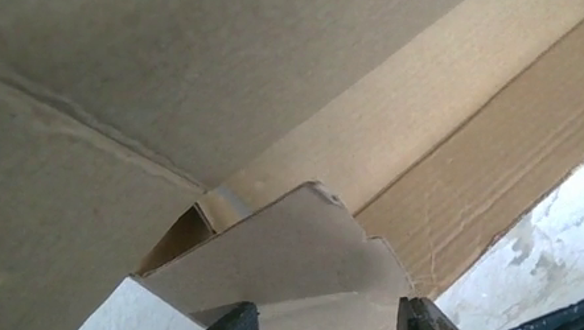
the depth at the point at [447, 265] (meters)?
Around 0.202 m
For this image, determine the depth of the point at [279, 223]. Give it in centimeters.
Around 13.1 cm
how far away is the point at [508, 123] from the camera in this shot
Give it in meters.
Around 0.224 m
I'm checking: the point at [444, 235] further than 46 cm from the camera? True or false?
False
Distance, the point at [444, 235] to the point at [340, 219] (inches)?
Around 3.5 in
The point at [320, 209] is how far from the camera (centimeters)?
Around 13.1 cm
